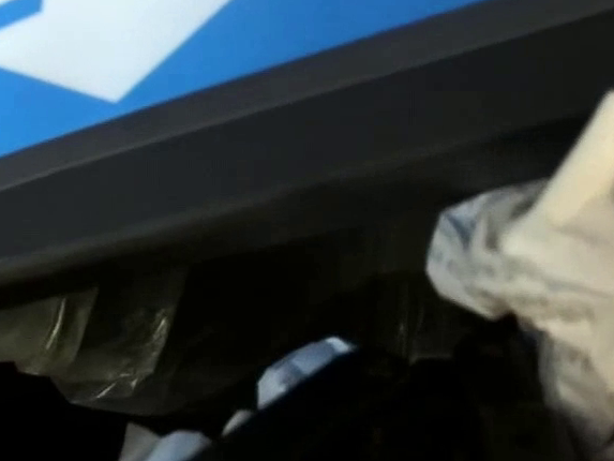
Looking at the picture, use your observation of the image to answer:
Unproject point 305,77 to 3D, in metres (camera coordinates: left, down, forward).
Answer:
(0.000, -0.025, 0.129)

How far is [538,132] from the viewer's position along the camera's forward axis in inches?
4.31

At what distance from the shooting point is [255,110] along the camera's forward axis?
13.3 cm

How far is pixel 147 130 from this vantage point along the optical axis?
144 millimetres

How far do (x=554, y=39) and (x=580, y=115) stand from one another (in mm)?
12

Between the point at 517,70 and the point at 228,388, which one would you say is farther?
the point at 228,388

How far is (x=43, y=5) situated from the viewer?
169mm

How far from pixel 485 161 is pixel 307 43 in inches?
1.48

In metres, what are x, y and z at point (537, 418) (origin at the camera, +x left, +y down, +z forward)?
(-0.030, 0.024, 0.099)

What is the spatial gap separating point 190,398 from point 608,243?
319mm

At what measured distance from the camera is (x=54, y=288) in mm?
164

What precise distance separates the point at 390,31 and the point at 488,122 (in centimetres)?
2.4

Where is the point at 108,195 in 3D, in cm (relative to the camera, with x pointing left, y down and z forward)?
(3.5, -0.6, 14.5)

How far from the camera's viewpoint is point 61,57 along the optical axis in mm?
162

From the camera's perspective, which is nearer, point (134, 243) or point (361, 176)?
point (361, 176)

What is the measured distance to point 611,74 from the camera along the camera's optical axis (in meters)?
0.10

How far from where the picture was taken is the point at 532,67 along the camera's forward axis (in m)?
0.11

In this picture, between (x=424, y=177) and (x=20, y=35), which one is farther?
(x=20, y=35)

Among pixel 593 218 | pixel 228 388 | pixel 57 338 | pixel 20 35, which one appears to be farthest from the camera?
pixel 228 388

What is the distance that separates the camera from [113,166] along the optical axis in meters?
0.15

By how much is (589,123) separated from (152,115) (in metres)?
0.08

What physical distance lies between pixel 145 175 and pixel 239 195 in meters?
0.02

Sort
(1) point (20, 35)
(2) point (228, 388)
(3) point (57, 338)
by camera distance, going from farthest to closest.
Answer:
1. (2) point (228, 388)
2. (3) point (57, 338)
3. (1) point (20, 35)
